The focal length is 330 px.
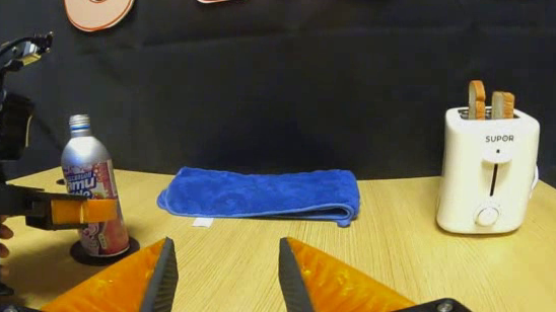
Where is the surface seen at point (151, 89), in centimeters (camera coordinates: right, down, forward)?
(-25.9, -15.1, 61.7)

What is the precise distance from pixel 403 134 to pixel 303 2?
1.032 ft

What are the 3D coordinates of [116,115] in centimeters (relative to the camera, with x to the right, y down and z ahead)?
(-36.3, -9.4, 66.1)

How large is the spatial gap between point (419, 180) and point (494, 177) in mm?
253

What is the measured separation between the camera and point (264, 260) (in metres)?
0.381

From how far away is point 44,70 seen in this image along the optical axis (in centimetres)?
66.1

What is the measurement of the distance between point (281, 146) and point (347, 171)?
135 millimetres

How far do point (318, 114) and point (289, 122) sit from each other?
54mm

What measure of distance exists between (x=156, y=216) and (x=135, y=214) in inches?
1.58

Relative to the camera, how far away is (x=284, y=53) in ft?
1.762

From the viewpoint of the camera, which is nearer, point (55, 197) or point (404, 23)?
point (55, 197)

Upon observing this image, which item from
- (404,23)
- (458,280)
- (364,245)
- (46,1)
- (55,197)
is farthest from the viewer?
(46,1)

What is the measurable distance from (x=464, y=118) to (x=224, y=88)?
42.4 centimetres

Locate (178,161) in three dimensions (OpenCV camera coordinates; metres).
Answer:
(-0.212, 0.017, 0.674)

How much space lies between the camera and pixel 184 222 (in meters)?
0.483

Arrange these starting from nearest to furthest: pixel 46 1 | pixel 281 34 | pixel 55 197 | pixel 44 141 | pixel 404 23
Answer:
pixel 55 197 → pixel 404 23 → pixel 281 34 → pixel 46 1 → pixel 44 141

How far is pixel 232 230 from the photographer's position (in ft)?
1.519

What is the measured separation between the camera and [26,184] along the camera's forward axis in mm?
590

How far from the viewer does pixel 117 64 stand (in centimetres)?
61.1

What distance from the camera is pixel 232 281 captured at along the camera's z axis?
13.32 inches

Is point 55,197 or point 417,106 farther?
point 417,106

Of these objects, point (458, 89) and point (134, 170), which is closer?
point (458, 89)

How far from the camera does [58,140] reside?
0.725 meters
